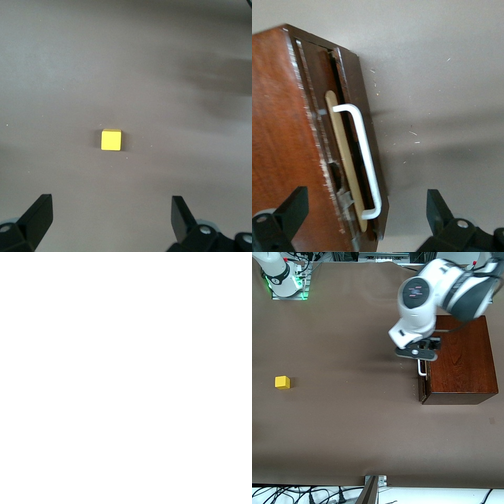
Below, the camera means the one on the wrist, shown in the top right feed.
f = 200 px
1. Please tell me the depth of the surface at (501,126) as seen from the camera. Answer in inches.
14.9 inches
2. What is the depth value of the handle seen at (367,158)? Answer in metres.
0.265 metres
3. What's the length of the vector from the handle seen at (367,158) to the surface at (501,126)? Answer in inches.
10.5 inches
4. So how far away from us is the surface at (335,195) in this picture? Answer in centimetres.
23.0 centimetres
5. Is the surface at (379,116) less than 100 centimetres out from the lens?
Yes
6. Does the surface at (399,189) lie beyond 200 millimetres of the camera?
Yes
